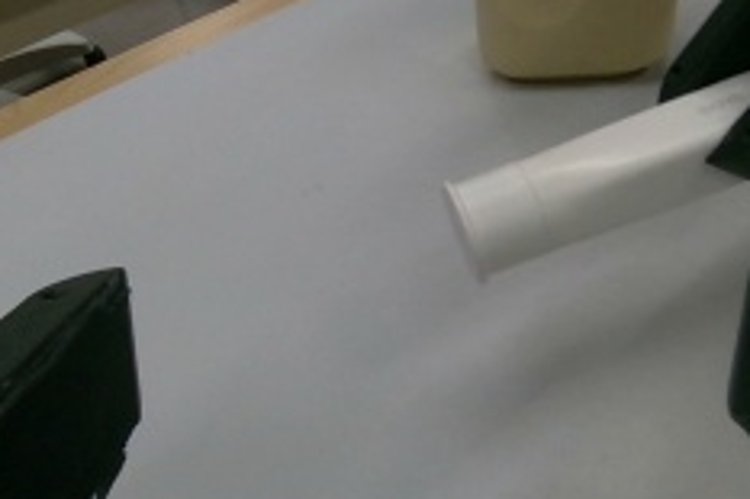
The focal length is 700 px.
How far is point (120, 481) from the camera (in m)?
0.20
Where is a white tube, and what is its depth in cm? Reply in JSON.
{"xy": [626, 172], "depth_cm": 16.3}
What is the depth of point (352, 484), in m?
0.18
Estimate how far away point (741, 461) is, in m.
0.17
